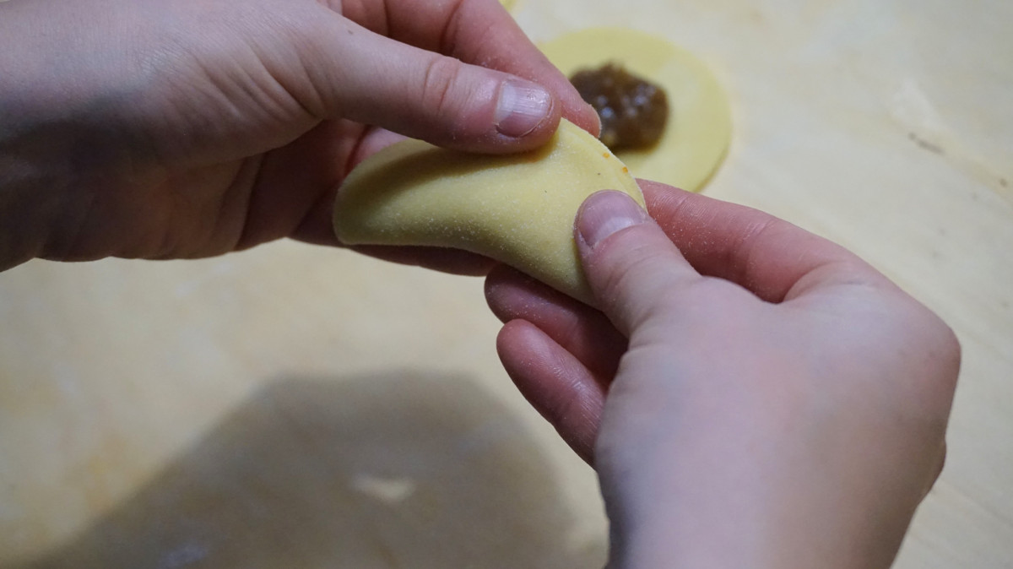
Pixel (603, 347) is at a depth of 18.4 cm.
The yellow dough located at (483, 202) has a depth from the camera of 17.9 cm.
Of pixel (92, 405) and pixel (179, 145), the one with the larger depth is pixel (92, 405).
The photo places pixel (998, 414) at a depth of 23.6 cm.
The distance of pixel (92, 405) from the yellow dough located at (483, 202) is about 14.9 cm.
